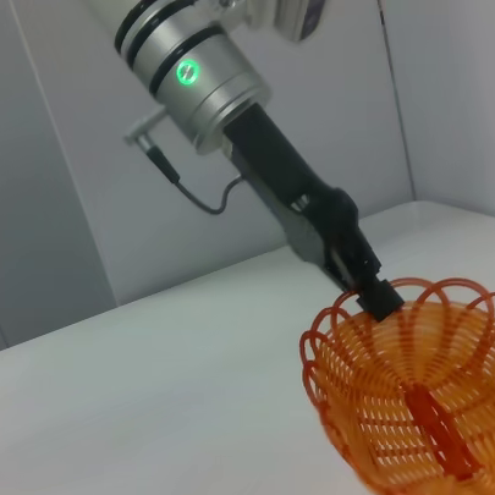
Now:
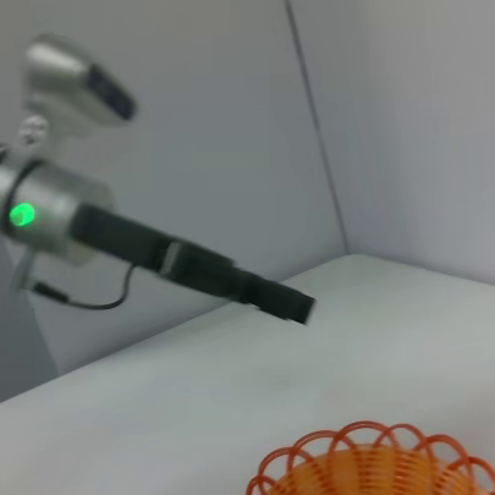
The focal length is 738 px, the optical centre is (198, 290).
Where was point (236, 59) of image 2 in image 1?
out of view
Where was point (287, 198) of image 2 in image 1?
[357, 139]
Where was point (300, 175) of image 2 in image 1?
[371, 115]
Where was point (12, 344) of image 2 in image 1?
[70, 275]
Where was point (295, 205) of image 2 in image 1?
[364, 147]
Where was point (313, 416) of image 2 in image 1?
hidden
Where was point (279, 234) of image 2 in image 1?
[345, 175]
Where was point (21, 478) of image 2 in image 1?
[81, 399]
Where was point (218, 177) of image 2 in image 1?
[286, 114]
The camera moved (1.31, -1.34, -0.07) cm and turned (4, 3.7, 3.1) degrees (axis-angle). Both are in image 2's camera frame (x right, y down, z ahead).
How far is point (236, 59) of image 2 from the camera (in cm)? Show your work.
In image 1: out of view, so can't triangulate
Depth ~ 87.5 cm
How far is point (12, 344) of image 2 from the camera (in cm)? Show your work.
In image 1: (70, 275)
Lens distortion: small
With the camera's turn undone = (70, 275) rotated by (-4, -3.7, -3.1) degrees = (21, 335)
Disparity in x = 21 - 12 = 9 px, too small to triangulate
Depth ~ 120.6 cm
